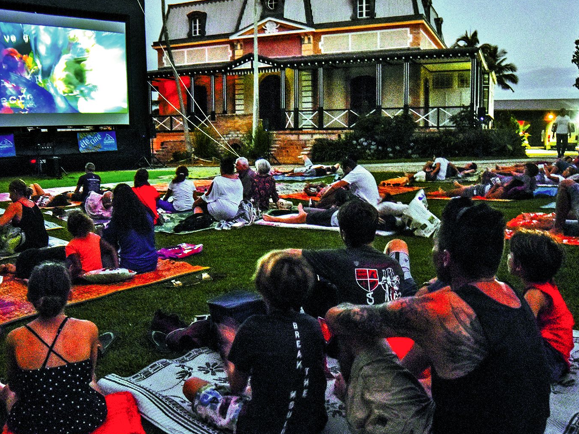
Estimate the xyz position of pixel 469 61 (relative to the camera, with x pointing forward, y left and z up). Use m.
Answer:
(27.55, -8.22, 7.13)

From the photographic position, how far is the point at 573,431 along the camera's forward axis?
309 cm

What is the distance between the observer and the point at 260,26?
29608 mm

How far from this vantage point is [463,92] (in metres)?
29.0

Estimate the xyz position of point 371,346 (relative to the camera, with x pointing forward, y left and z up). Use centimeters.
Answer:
(258, -35, -55)

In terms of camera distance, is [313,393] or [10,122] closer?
[313,393]

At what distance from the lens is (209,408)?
3009 mm

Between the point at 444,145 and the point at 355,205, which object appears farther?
the point at 444,145

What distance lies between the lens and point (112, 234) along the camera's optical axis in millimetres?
6031

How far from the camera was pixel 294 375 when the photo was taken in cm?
263

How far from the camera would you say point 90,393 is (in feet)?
9.24

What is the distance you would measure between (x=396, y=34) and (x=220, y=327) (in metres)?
26.9

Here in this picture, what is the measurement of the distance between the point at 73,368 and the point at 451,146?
788 inches

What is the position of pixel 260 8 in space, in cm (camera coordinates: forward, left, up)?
(3011, 148, 1081)

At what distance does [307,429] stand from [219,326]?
1.24 metres

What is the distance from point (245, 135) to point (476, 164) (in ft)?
33.8

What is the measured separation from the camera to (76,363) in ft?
9.00

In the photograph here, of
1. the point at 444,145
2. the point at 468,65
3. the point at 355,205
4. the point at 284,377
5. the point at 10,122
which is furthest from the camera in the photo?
the point at 468,65

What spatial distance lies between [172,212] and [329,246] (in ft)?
11.7

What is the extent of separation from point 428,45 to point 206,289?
2800cm

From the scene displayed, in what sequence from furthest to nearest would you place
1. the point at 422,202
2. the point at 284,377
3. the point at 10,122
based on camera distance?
the point at 10,122 > the point at 422,202 > the point at 284,377

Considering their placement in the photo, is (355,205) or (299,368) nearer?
(299,368)

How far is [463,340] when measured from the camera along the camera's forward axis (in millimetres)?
2190
